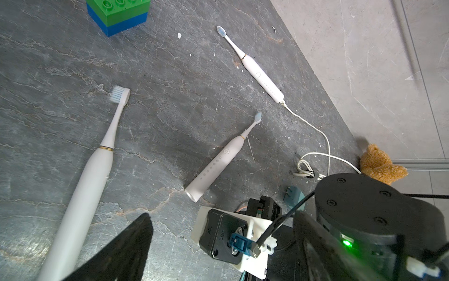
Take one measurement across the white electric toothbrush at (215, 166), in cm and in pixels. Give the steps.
Actual size ~ 20.2 cm
Edges: (189, 197), (261, 114)
Apparent size = sqrt((261 - 189)**2 + (197 - 114)**2) = 110 px
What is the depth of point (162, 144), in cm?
23.1
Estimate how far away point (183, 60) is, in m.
0.269
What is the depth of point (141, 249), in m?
0.082
